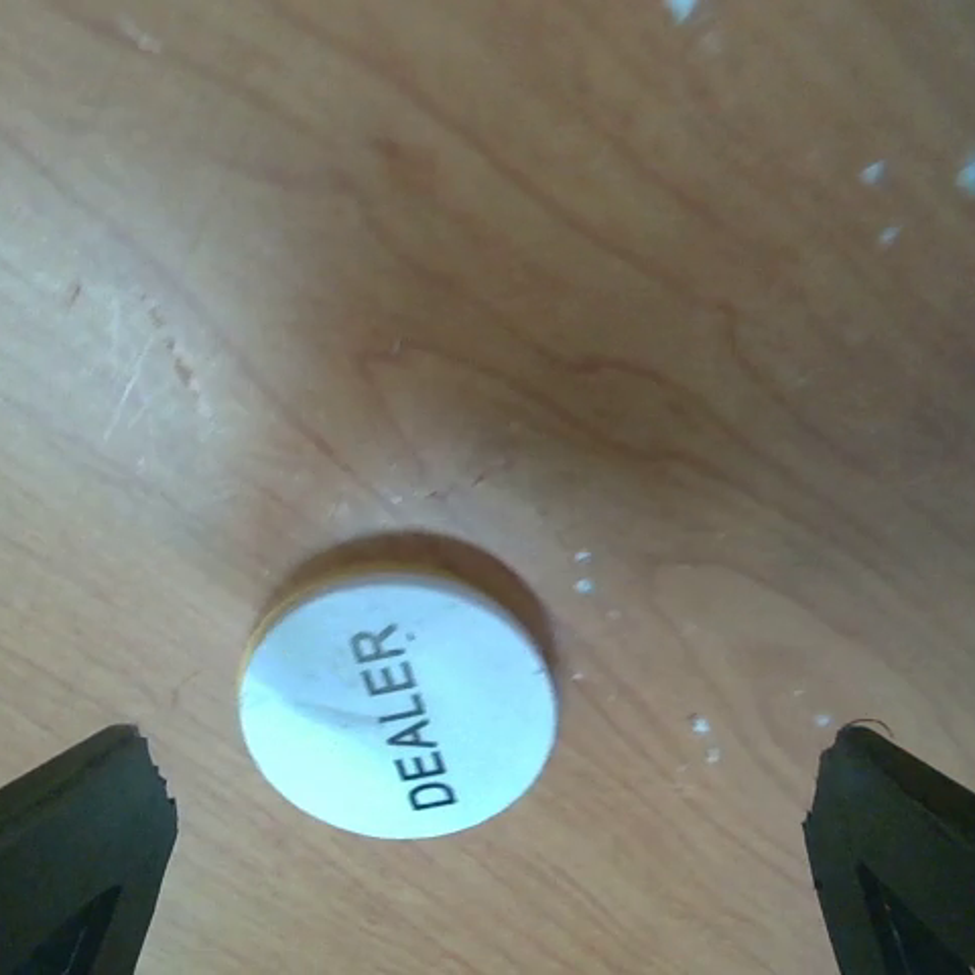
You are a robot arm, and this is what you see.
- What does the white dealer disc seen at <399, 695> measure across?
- About 4.7 cm.
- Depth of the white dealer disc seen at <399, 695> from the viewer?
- I'd estimate 11.8 cm.
